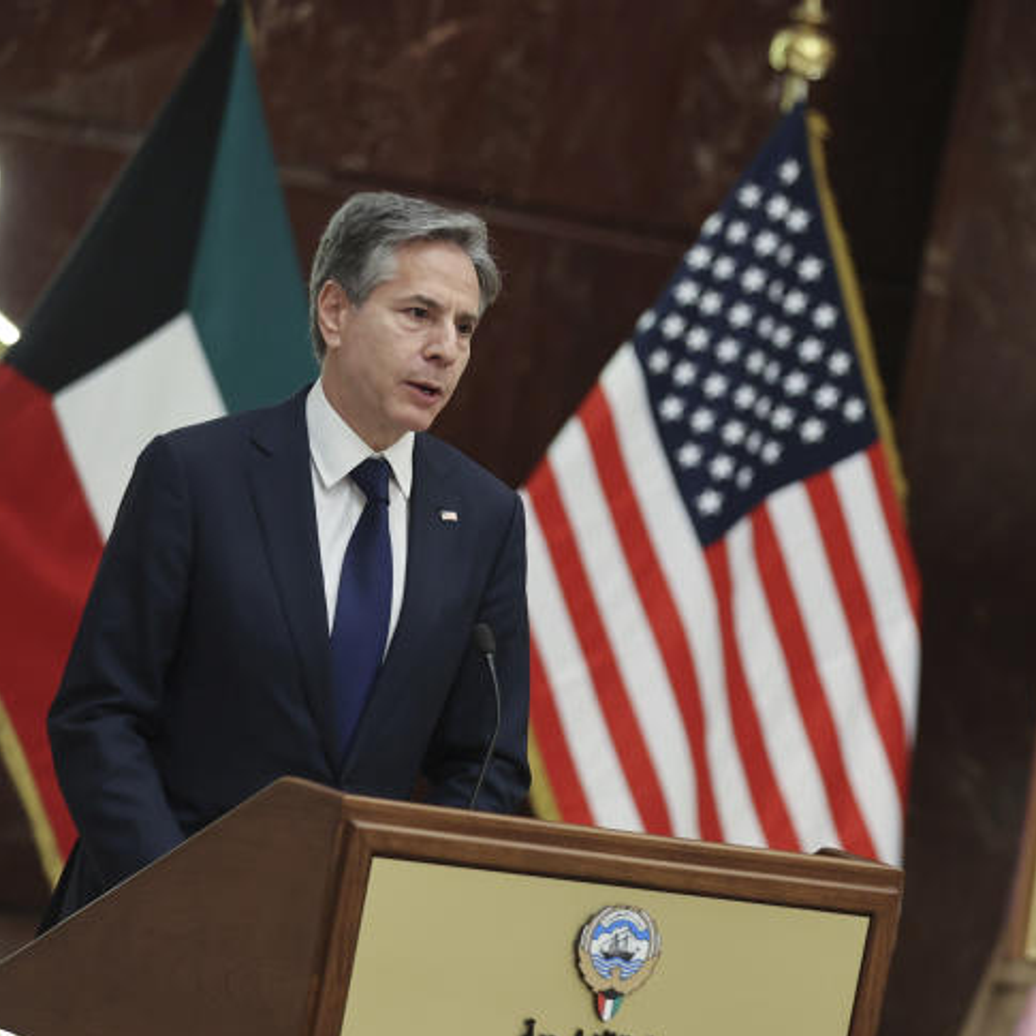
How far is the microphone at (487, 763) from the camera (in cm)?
481.6
